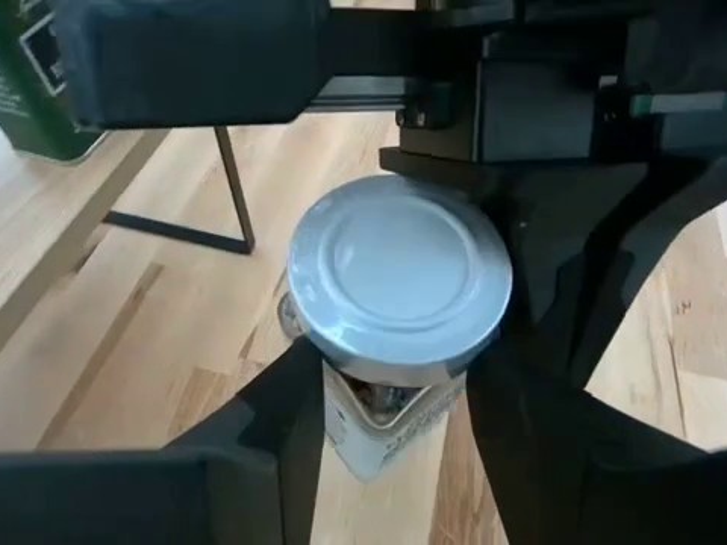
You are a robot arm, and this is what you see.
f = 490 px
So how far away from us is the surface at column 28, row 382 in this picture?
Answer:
0.301 m.
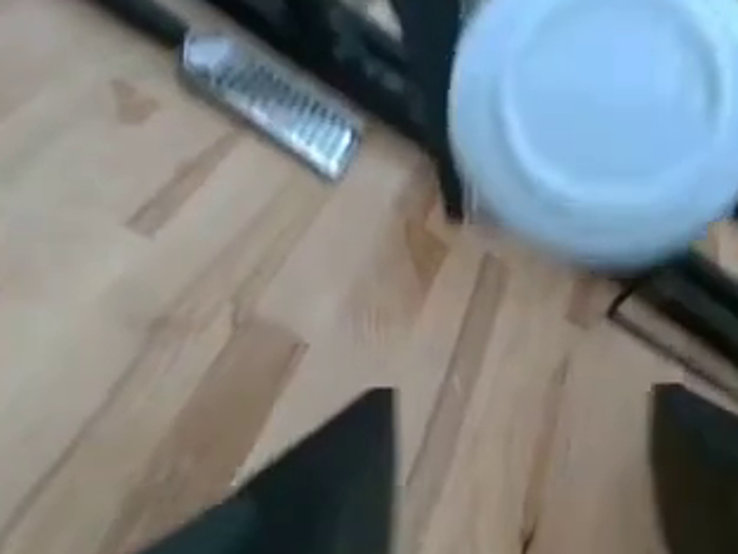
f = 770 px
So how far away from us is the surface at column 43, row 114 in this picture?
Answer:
0.394 m.
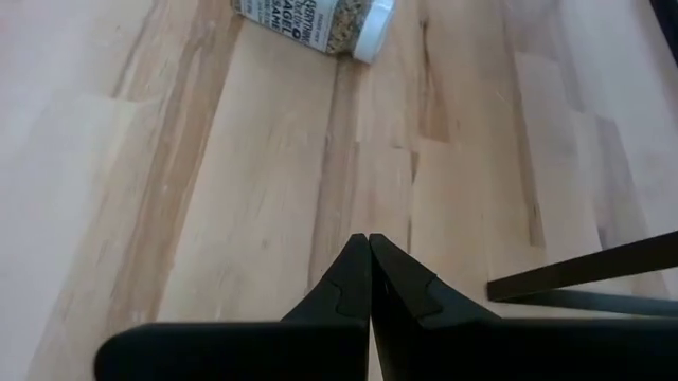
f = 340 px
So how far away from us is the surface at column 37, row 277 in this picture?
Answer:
0.157 m.
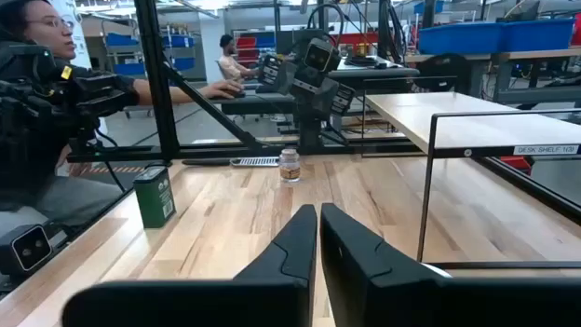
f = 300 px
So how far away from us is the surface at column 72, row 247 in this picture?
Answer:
0.423 m.
